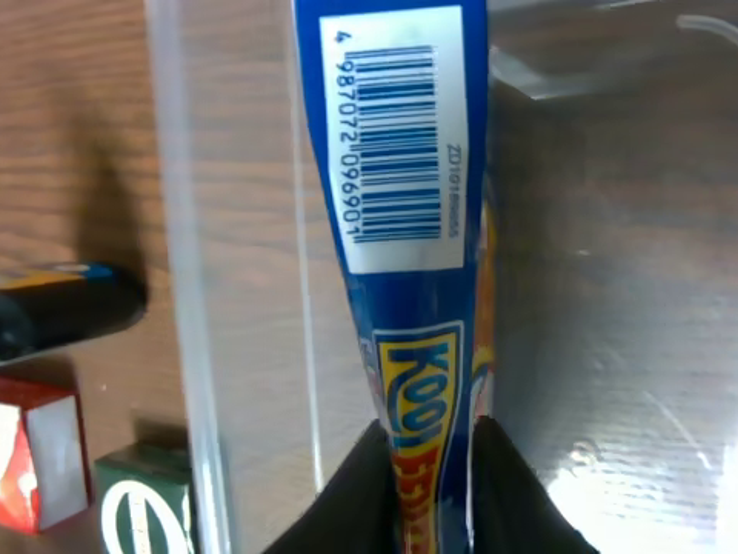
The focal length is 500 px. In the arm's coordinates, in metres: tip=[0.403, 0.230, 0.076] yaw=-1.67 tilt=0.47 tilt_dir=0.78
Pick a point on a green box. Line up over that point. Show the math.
Green box: pixel (146, 471)
Where the gripper would land: (526, 344)
Gap right in the image: about -0.172 m
Gap up in the image: about -0.076 m
Image right, in the arm's axes = (cos(yaw), sin(yaw)) = (cos(-1.67), sin(-1.67)) = (-0.099, -0.995)
Image up, in the arm's axes = (-sin(yaw), cos(yaw)) = (0.995, -0.099)
Move = gap right * image right + gap up * image up = -0.172 * (-0.099, -0.995) + (-0.076) * (0.995, -0.099) = (-0.059, 0.179) m
Goal = tip + move = (0.403, 0.230) + (-0.059, 0.179) = (0.344, 0.409) m
Distance to move = sqrt((-0.059)^2 + 0.179^2) = 0.188 m
Lined up already (within 0.02 m)? 0.188 >= 0.02, so no
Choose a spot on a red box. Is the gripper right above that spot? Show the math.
Red box: pixel (16, 467)
Where the gripper would land: (526, 344)
Gap right in the image: about -0.249 m
Gap up in the image: about -0.083 m
Image right, in the arm's axes = (cos(yaw), sin(yaw)) = (cos(-1.67), sin(-1.67)) = (-0.099, -0.995)
Image up, in the arm's axes = (-sin(yaw), cos(yaw)) = (0.995, -0.099)
Move = gap right * image right + gap up * image up = -0.249 * (-0.099, -0.995) + (-0.083) * (0.995, -0.099) = (-0.058, 0.256) m
Goal = tip + move = (0.403, 0.230) + (-0.058, 0.256) = (0.345, 0.486) m
Distance to move = sqrt((-0.058)^2 + 0.256^2) = 0.262 m
Lined up (within 0.02 m)? 0.262 >= 0.02, so no
